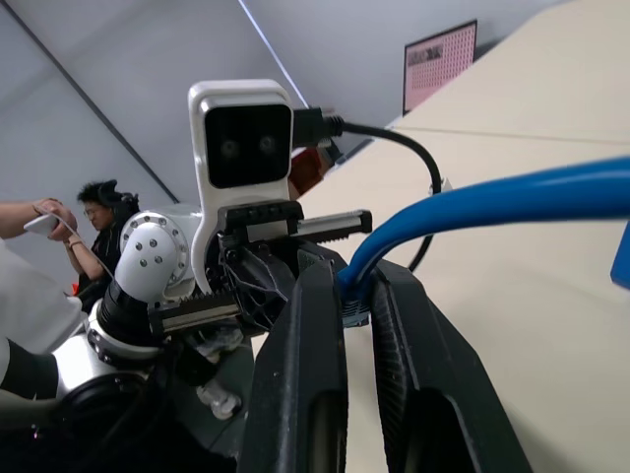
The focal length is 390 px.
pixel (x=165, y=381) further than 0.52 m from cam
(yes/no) no
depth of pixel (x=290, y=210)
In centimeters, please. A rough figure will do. approximately 18 cm
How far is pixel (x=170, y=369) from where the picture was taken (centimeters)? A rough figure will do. approximately 32 cm
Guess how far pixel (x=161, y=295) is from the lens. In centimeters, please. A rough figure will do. approximately 27 cm
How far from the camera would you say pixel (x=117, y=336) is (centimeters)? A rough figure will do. approximately 29 cm
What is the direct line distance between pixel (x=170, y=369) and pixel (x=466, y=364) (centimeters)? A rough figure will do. approximately 31 cm
